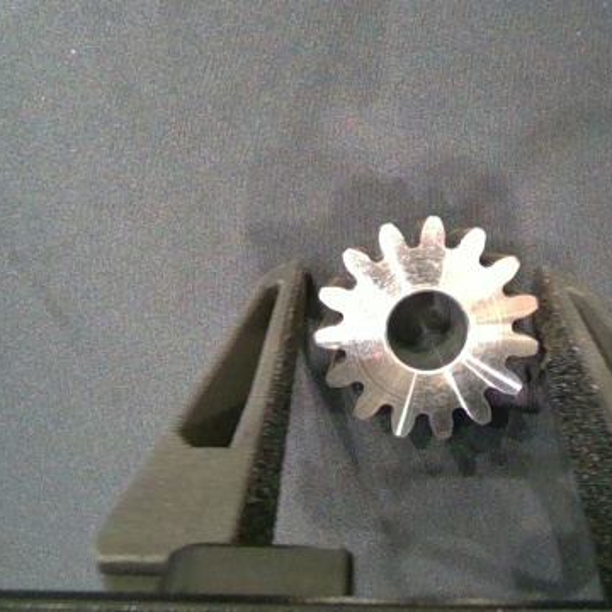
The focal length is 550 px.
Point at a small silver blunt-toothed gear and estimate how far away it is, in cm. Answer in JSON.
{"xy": [396, 354], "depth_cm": 10.3}
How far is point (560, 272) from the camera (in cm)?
12.3
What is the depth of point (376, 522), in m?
0.136
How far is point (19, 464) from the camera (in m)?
0.134
